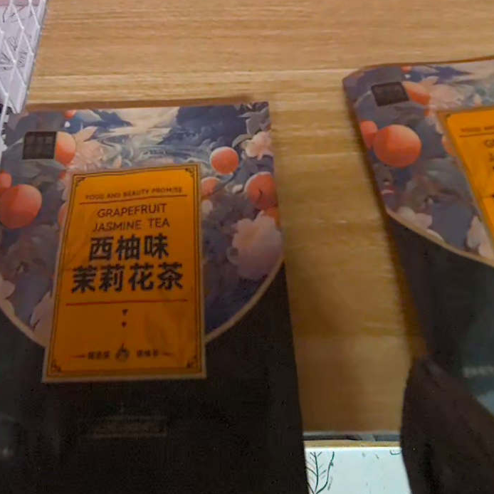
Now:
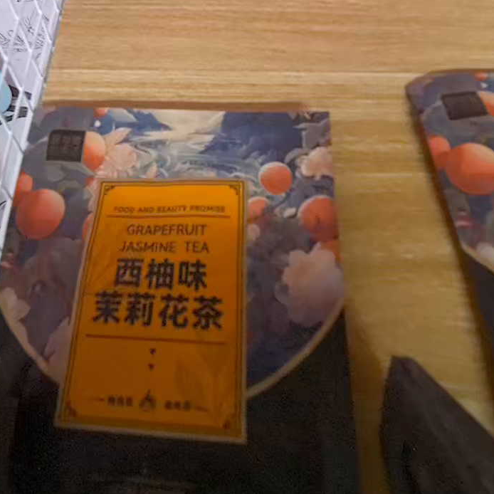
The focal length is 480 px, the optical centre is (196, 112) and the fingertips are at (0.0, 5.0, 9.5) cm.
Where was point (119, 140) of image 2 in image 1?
[87, 137]
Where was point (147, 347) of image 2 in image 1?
[120, 308]
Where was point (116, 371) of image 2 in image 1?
[94, 331]
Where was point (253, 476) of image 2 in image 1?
[213, 403]
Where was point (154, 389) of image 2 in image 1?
[127, 342]
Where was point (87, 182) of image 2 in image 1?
[60, 176]
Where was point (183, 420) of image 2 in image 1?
[152, 364]
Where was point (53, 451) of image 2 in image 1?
[42, 403]
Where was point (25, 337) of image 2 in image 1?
[12, 312]
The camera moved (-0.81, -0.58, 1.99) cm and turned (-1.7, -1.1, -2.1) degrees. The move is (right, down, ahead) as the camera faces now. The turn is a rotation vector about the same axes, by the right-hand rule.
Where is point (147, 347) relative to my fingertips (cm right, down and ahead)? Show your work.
Same point in image 1: (120, 308)
Lens distortion: small
Without the rotation = (120, 308) rotated by (1.7, 1.1, 2.1) degrees = (123, 288)
Disparity in y = 288 - 347 = -59 px
Pixels from centre = 288 - 112 = 176 px
Depth = (focal length * move down - pixels from centre * move ahead) / disparity = (480 * (-0.58) - 176 * 1.99) / (-59) = (-278.4 - 350.24) / (-59) = -628.64 / (-59) = 10.7 cm
Right of the camera ≈ -1.1 cm
Down from the camera ≈ 4.9 cm
From the fingertips = (right, down, depth) - fingertips = (-1.1, 4.9, 10.7) - (0.0, 5.0, 9.5) = (-1.1, -0.1, 1.2) cm
Would the fingertips close on that exact spot? maybe
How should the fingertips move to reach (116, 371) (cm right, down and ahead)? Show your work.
Same point in image 1: (94, 331)
Lens distortion: small
Without the rotation = (94, 331) rotated by (1.7, 1.1, 2.1) degrees = (97, 310)
Disparity in y = 310 - 371 = -61 px
Pixels from centre = 310 - 112 = 198 px
Depth = (focal length * move down - pixels from centre * move ahead) / disparity = (480 * (-0.58) - 198 * 1.99) / (-61) = (-278.4 - 394.02) / (-61) = -672.42 / (-61) = 11.0 cm
Right of the camera ≈ -1.8 cm
Down from the camera ≈ 5.6 cm
From the fingertips = (right, down, depth) - fingertips = (-1.8, 5.6, 11.0) - (0.0, 5.0, 9.5) = (-1.8, 0.6, 1.5) cm
Would the fingertips close on that exact spot? maybe
